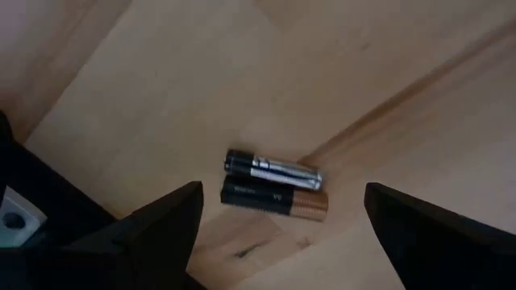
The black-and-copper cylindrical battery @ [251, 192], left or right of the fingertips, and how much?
left: 1.4 centimeters
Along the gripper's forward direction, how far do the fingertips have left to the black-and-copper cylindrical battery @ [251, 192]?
approximately 0.5 centimeters
